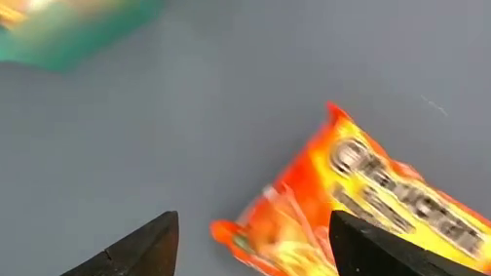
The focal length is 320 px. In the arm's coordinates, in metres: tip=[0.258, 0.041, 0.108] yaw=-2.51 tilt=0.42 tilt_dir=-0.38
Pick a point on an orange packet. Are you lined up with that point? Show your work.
Orange packet: pixel (419, 208)
Going straight down, the gripper lands at: (281, 202)
Offset right in the picture ≈ 0.075 m
Offset up in the picture ≈ -0.001 m
Picture right, in the arm's axes = (cos(yaw), sin(yaw)) = (cos(-2.51), sin(-2.51)) = (-0.807, -0.590)
Picture up, in the arm's axes = (-sin(yaw), cos(yaw)) = (0.590, -0.807)
Move = offset right · picture right + offset up · picture up = 0.075 · (-0.807, -0.590) + (-0.001) · (0.590, -0.807) = (-0.061, -0.043) m
Target = tip + move = (0.258, 0.041) + (-0.061, -0.043) = (0.197, -0.002) m
Distance to move = √((-0.061)² + (-0.043)²) = 0.075 m
Lined up (within 0.02 m)? 0.075 ≥ 0.02, so no
